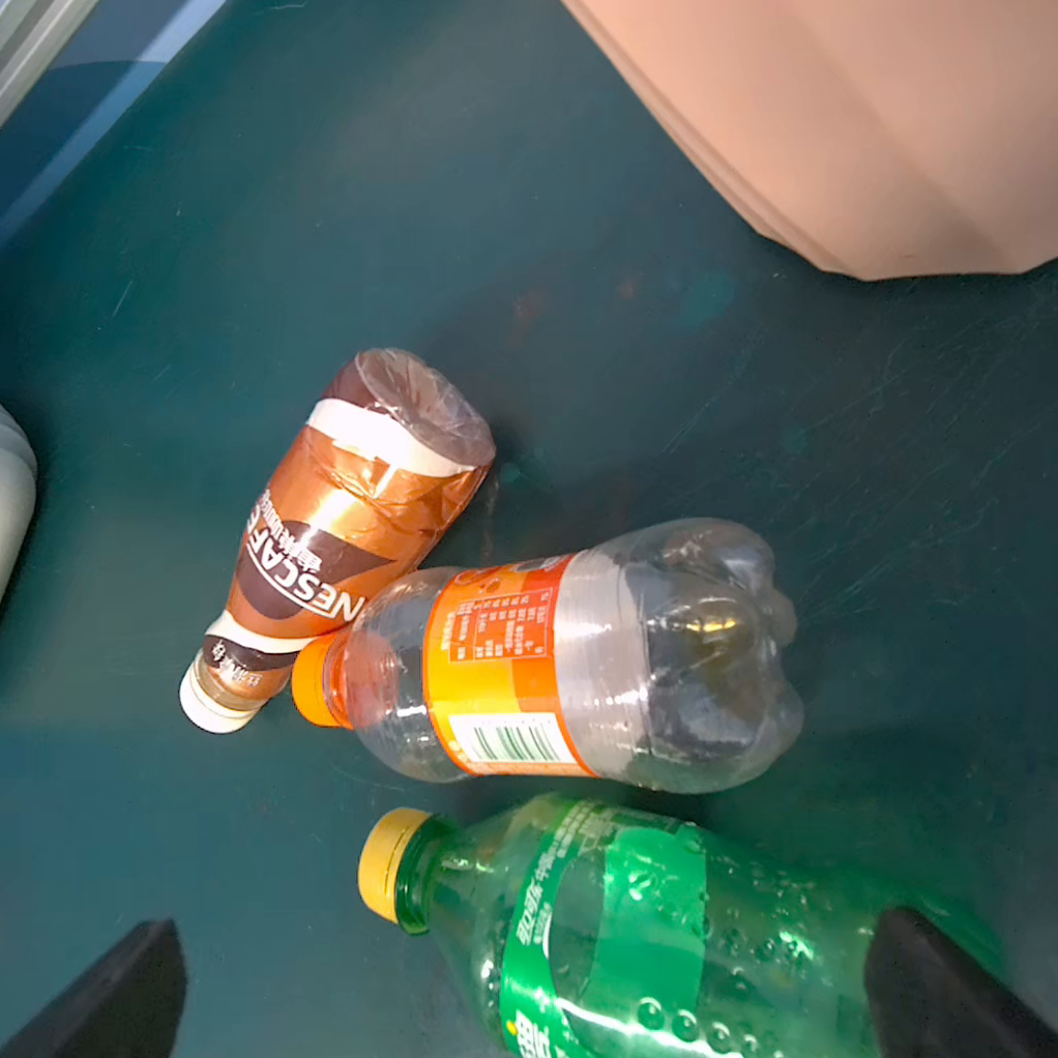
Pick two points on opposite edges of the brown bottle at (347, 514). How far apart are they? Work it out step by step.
Physical size ≈ 16.4 cm
Edge pixels: (196, 723), (446, 380)
Apparent size = √((446 − 196)² + (723 − 380)²) = 424 px
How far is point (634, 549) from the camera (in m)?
0.172
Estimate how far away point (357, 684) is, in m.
0.205
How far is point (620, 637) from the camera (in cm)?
16.2
